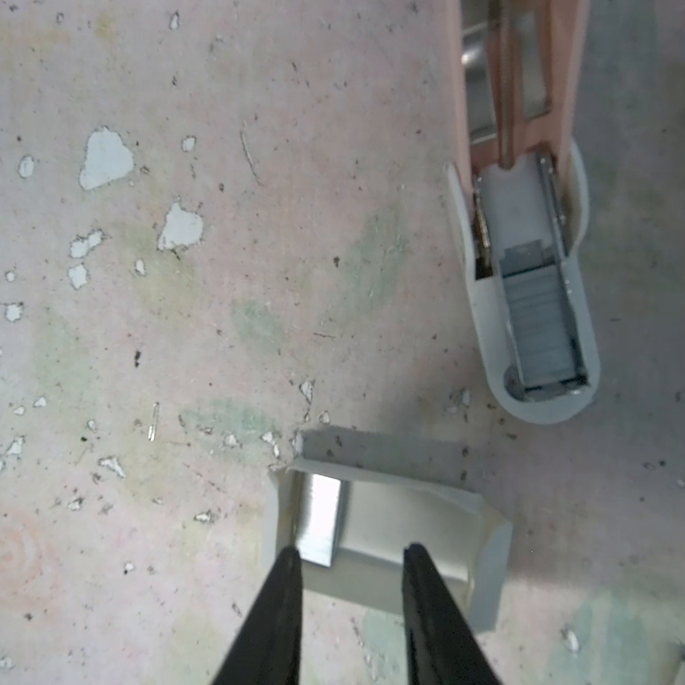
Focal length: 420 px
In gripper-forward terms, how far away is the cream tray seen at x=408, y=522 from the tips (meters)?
0.025 meters

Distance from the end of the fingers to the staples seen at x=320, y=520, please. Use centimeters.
3.5 centimeters

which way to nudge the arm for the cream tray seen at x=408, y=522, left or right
right

